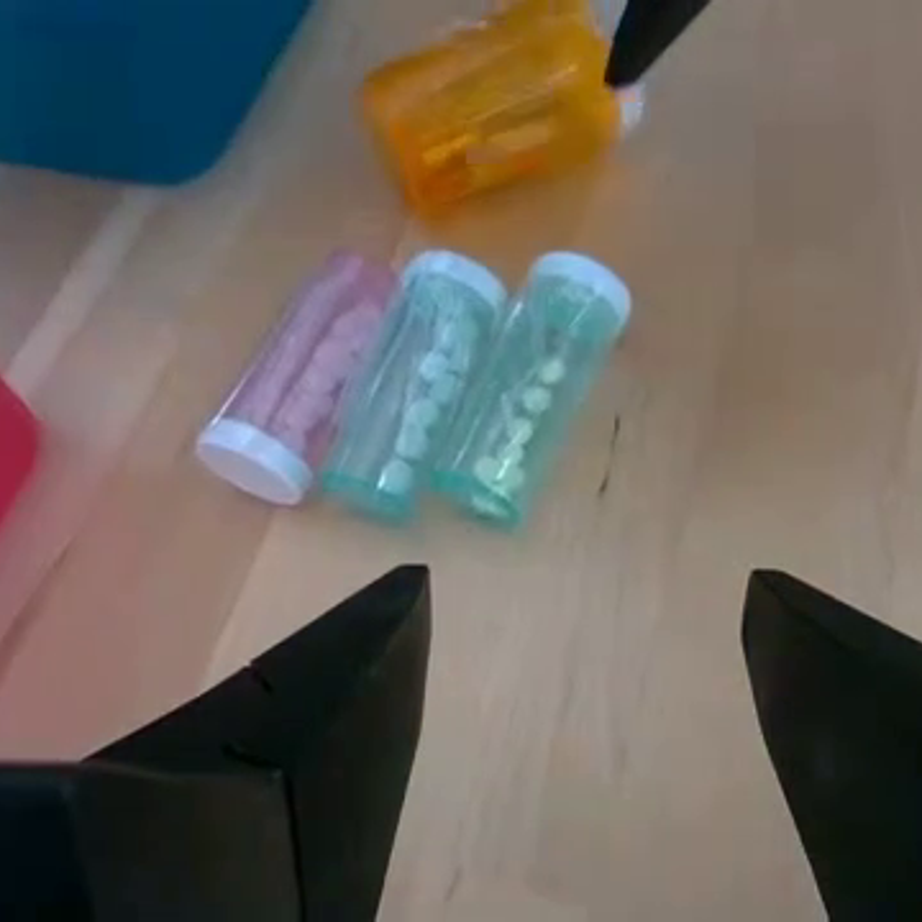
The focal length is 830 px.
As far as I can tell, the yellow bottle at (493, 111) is two hundred twelve millimetres from the camera.
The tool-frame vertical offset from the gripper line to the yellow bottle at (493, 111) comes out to seventy millimetres up.
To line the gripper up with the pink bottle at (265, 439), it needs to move sixty-six millimetres to the left.
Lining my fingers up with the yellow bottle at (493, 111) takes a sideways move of sixteen millimetres to the left.
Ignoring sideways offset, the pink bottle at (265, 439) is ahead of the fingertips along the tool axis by eighty-one millimetres.
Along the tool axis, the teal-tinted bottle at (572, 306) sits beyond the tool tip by one hundred one millimetres.
